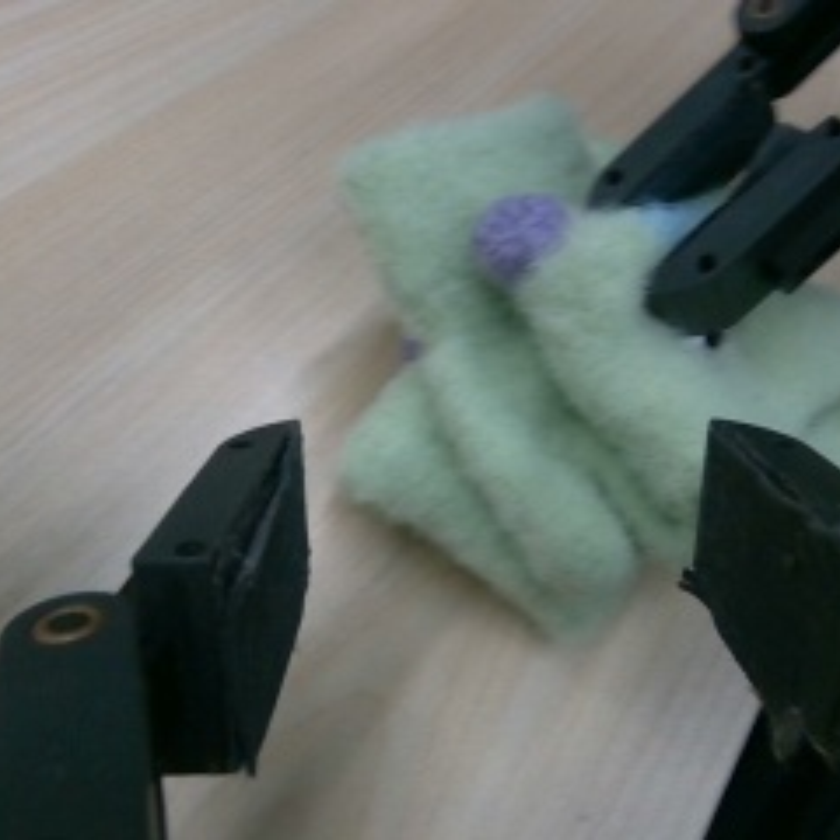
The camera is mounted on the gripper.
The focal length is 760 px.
Measured across, the small purple bobble at [519, 236] comes to 1.6 cm.
